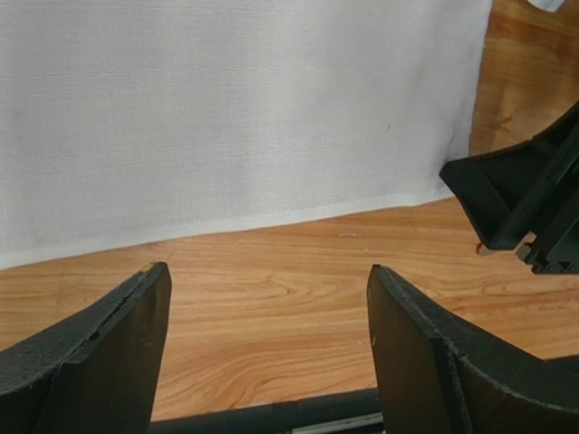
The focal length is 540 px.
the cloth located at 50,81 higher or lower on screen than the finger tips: higher
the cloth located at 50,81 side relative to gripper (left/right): left
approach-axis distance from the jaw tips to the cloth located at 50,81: 11.7 cm
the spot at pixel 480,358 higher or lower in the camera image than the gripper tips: lower
